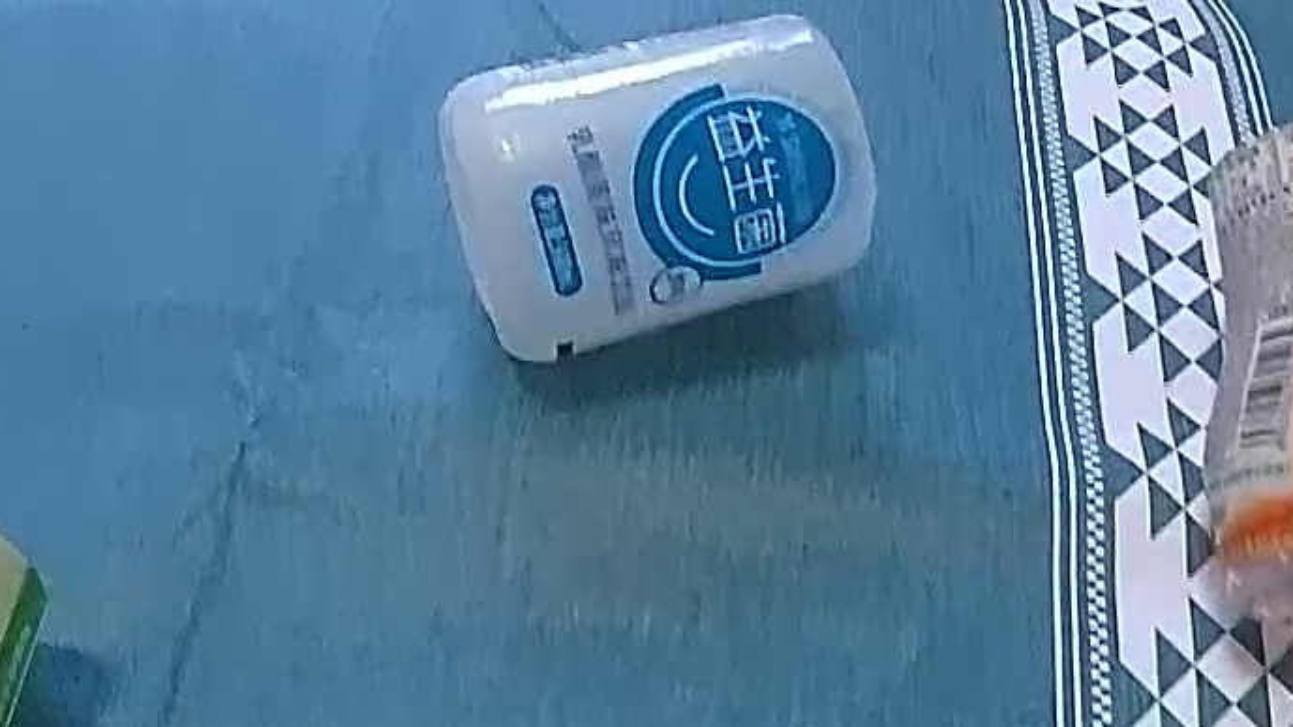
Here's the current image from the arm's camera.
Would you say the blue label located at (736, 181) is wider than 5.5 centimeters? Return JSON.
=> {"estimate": false}
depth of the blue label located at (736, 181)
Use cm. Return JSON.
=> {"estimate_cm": 25.7}
